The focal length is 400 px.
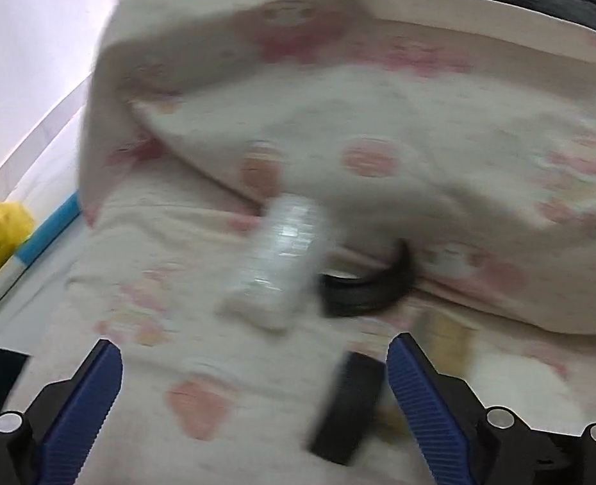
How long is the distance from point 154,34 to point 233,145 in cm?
9.9

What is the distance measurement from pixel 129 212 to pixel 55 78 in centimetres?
149.9

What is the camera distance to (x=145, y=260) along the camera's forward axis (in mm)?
216

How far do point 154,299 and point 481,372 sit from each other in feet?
0.550

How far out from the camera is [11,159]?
1.072 meters

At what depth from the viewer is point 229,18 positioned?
217 millimetres

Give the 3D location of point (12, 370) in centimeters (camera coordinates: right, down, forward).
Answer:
(-34.6, 16.3, 37.4)

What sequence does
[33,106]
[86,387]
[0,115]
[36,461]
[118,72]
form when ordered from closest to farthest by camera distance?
1. [36,461]
2. [86,387]
3. [118,72]
4. [0,115]
5. [33,106]

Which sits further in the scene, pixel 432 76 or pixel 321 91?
pixel 321 91

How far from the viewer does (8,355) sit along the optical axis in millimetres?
355

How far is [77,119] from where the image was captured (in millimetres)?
1391

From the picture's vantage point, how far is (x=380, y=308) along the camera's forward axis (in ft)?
0.627

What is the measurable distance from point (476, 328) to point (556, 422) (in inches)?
2.64

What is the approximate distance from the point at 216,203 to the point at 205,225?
0.031 metres

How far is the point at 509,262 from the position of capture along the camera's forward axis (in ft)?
0.536

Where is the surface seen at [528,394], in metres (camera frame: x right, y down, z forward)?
(0.113, 0.073, 0.156)

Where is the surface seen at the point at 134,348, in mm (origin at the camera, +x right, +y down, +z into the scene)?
(-77, 51, 172)

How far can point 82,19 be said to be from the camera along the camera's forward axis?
1407 mm

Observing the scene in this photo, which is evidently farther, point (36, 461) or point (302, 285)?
point (302, 285)

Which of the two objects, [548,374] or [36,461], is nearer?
[36,461]

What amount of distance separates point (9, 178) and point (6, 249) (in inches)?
17.49

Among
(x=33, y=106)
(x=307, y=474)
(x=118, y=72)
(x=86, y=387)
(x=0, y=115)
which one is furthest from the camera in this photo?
(x=33, y=106)

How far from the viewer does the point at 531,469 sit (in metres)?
0.057
